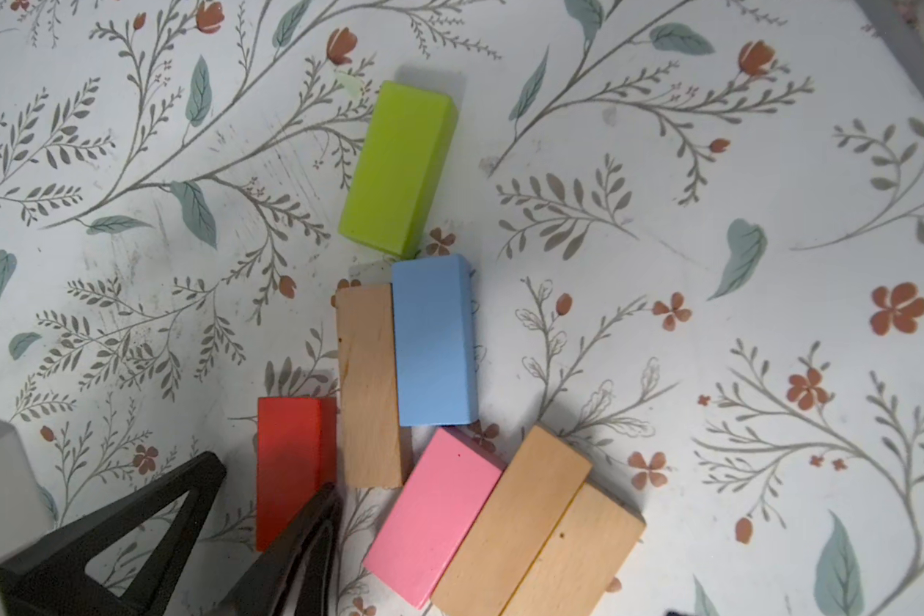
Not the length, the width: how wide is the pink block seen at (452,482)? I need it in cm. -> 2.8
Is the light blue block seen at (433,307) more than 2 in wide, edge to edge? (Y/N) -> N
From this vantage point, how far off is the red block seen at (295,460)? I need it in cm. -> 20.1
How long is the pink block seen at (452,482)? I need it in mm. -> 61
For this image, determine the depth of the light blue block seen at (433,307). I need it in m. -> 0.189
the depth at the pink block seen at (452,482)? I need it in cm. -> 18.5
